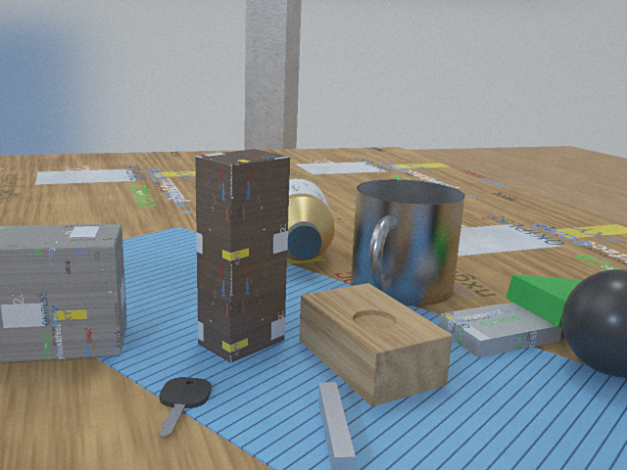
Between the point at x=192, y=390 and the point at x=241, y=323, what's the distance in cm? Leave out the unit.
5.3
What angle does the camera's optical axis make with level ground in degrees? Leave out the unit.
17
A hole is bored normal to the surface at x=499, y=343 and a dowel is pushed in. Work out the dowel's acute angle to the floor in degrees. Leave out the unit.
1
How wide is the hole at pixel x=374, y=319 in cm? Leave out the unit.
2.7
